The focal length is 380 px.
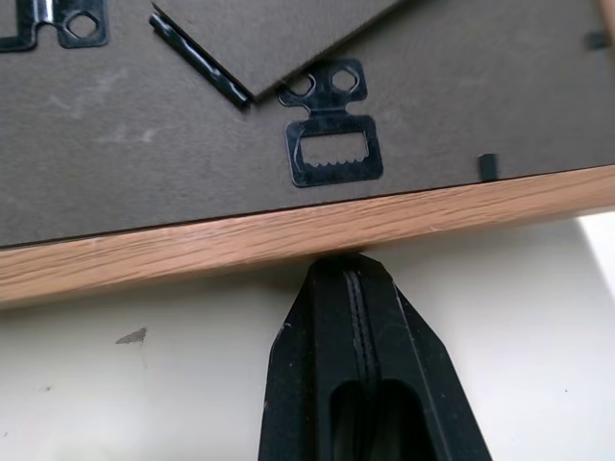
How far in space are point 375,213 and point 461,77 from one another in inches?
1.76

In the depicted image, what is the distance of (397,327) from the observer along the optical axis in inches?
2.57

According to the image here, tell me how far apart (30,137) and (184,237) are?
4.0 cm

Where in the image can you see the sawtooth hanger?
(332, 144)

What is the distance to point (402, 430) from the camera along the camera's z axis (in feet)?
0.19

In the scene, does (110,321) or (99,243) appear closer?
(99,243)

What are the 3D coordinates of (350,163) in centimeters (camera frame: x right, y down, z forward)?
(1.0, -1.5, 8.4)

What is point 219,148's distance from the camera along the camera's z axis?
8.1cm

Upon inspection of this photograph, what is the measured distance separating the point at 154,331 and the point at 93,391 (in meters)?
0.02

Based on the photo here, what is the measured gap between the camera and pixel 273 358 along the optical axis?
65mm

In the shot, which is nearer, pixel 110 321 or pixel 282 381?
pixel 282 381

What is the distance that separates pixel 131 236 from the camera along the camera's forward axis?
0.237 ft

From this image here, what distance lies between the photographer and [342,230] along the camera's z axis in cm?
7.8

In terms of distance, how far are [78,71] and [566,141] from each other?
11.4 cm

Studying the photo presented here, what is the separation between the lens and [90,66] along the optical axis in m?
0.08

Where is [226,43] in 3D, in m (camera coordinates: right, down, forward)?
(-0.017, -0.041, 0.083)

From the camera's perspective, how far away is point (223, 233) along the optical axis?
2.90 inches
